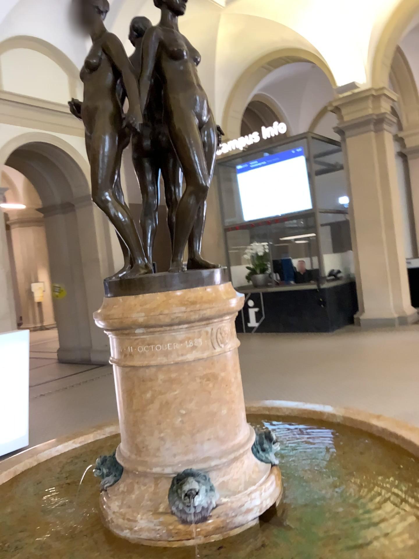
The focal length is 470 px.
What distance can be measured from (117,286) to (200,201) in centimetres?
39

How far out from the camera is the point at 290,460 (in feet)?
5.93

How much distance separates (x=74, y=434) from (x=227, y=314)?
1303mm

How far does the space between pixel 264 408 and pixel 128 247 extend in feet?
4.30

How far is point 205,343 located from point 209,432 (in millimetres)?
285

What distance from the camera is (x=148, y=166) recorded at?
5.86ft

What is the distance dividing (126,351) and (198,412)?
30 cm

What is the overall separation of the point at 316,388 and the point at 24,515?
1.70 m

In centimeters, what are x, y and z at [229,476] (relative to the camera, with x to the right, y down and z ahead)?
(6, 63, 149)

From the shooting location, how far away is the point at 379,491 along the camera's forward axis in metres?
1.72

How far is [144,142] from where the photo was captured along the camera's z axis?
177 cm

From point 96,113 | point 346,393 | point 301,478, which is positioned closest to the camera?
point 96,113

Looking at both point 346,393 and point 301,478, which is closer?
point 301,478

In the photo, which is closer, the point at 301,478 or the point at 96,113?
the point at 96,113

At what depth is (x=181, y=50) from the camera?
1.53m

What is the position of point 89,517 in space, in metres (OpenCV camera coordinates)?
(-0.45, 0.90, 1.75)

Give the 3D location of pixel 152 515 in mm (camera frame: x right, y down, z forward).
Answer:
(-175, 720, 1416)

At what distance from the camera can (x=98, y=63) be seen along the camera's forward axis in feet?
5.07

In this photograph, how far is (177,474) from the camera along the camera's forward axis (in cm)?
145

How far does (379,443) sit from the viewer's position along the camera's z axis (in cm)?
200

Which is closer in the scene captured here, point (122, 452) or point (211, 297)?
point (211, 297)

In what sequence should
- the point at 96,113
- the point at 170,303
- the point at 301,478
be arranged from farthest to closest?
the point at 301,478 → the point at 96,113 → the point at 170,303

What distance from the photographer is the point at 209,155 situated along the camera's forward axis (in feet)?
5.12
